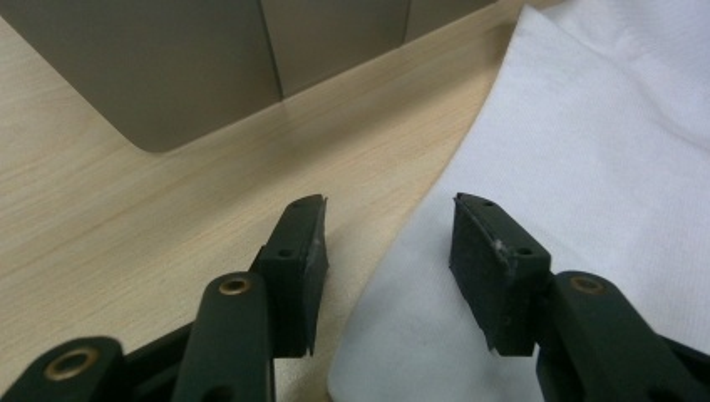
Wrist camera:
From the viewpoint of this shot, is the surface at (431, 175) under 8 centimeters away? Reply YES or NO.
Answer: NO
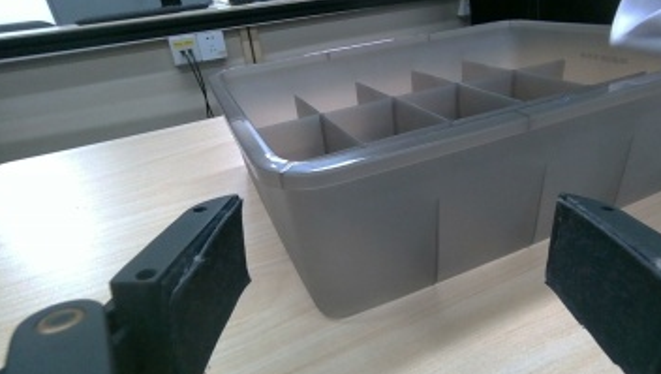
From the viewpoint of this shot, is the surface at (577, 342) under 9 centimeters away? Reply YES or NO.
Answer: NO
